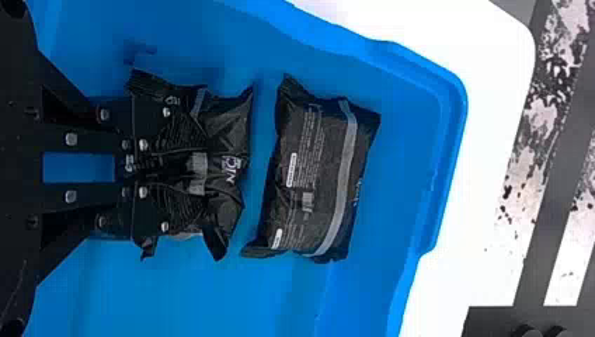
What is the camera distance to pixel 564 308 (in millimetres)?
1804

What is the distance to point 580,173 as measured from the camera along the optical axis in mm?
1671

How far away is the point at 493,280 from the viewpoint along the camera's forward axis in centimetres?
152.5

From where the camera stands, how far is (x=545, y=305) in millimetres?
1734

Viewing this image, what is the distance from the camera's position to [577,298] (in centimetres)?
184.3

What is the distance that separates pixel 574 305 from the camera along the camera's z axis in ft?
6.04

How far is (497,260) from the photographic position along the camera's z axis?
4.958 feet

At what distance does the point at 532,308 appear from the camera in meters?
1.69

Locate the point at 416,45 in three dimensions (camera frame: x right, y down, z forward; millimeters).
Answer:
(104, -107, 266)

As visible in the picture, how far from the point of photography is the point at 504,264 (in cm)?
154.8
